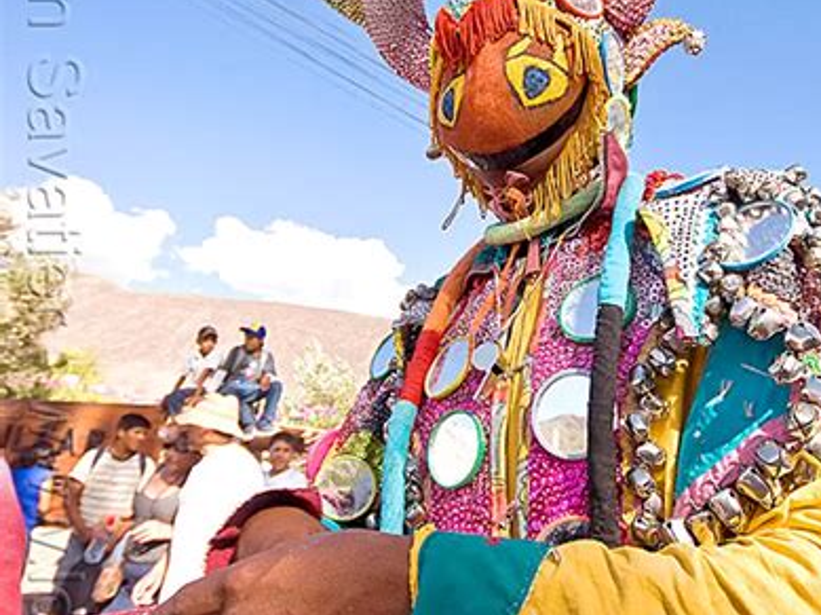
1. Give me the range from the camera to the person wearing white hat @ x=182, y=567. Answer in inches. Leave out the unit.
122.3
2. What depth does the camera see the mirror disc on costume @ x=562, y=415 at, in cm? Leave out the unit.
105.1
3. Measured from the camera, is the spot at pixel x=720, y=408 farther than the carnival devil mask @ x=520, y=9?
no
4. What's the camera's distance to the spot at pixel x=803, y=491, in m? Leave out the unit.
0.851
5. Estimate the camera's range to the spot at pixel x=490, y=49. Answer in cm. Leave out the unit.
121.6
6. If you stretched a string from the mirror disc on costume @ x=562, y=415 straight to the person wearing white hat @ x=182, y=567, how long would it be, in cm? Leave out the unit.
241.3
